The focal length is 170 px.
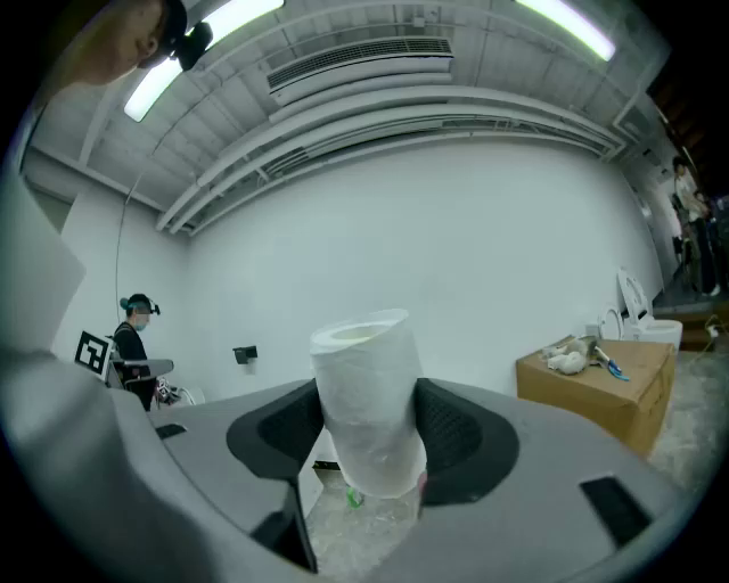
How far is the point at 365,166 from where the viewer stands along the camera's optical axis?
1298 mm

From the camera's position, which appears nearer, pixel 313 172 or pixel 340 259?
pixel 340 259

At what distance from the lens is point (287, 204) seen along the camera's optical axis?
54.14 inches

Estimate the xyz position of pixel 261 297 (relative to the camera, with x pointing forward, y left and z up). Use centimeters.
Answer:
(129.5, 88.5, -5.4)

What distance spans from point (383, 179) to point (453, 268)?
899 millimetres

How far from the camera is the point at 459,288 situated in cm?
106.0

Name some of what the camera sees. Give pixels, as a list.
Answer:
- new roll [365,392]

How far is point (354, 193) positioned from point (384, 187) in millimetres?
242

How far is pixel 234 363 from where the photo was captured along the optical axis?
4.169 ft

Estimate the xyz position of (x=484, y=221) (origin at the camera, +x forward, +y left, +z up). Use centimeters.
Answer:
(107.9, -86.5, 51.9)

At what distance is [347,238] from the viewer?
1230 mm

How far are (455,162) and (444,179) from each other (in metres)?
0.244

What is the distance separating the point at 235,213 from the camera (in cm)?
149.7

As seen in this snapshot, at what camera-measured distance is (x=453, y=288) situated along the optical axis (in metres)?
1.066

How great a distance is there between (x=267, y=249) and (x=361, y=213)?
866mm

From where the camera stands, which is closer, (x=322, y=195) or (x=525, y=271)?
(x=525, y=271)

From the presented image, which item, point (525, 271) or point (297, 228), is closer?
point (525, 271)

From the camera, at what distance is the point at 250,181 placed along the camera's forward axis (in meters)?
1.517
